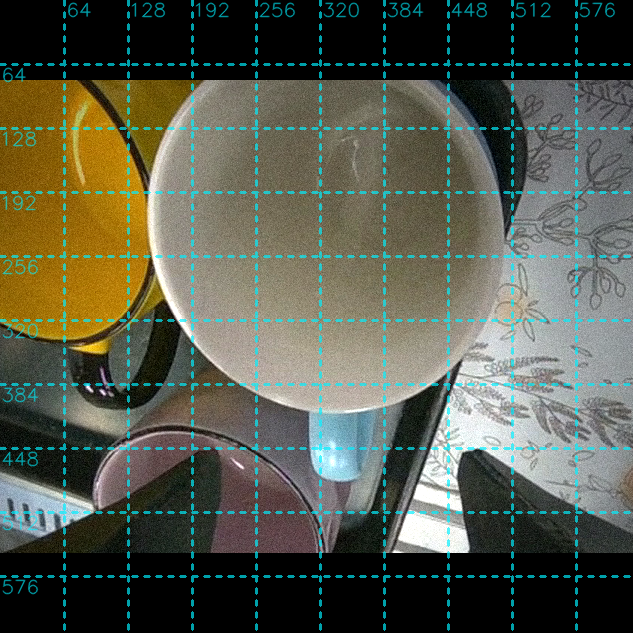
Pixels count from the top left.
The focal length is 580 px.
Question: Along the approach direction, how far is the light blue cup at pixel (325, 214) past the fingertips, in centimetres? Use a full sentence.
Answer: Only counting the approach direction, the light blue cup at pixel (325, 214) is forward of the fingertip plane by 11.0 centimeters.

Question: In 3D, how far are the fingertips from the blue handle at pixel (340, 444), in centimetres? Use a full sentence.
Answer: Measured from the fingertips, the blue handle at pixel (340, 444) is 1.3 centimeters away.

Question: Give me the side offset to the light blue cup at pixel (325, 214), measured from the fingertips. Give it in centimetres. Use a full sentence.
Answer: The sideways correction needed to align the end effector with the light blue cup at pixel (325, 214) is 0.6 centimeters left.

